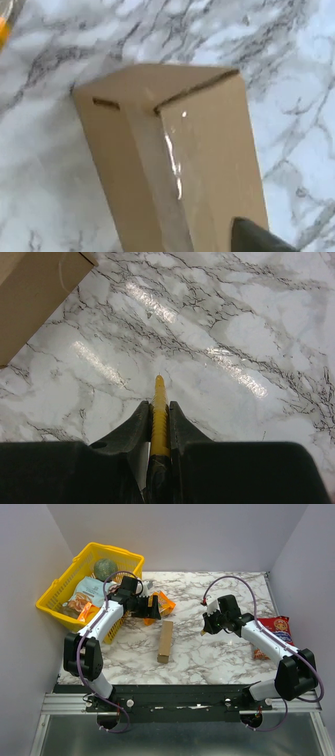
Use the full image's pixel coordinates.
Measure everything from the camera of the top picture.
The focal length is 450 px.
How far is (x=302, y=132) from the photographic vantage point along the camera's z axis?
0.371 metres

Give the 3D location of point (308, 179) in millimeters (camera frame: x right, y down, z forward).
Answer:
(116, 45, 385)

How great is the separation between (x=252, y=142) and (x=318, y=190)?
0.196m

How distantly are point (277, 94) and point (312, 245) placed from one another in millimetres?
147

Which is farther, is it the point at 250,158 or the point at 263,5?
the point at 263,5

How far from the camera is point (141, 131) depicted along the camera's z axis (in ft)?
0.686

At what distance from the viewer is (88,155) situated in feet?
0.925

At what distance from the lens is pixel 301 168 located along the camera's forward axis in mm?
378

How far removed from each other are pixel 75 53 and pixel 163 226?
0.114 metres

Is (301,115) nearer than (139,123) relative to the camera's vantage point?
No

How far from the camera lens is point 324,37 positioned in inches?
14.35

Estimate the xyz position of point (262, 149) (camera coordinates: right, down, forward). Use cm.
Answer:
(7.3, 1.9, 35.4)

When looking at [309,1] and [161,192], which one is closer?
[161,192]

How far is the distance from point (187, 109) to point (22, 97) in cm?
10.9

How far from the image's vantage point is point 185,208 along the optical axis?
205mm

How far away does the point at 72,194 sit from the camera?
0.921 ft

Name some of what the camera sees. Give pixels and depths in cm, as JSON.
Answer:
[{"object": "express box", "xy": [177, 223], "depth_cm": 21.6}]

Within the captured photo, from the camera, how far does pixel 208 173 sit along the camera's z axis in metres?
0.210
